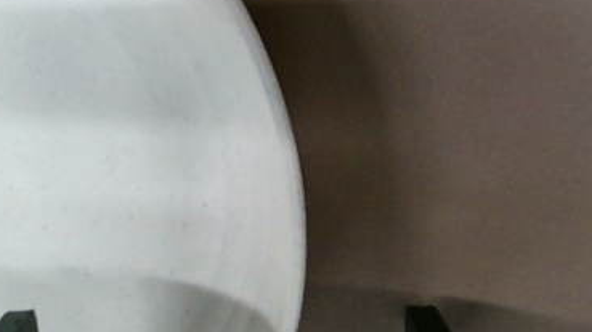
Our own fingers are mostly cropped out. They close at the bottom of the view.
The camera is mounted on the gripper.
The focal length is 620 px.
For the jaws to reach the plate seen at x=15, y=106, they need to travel 6 cm left, 5 cm up and 2 cm forward.
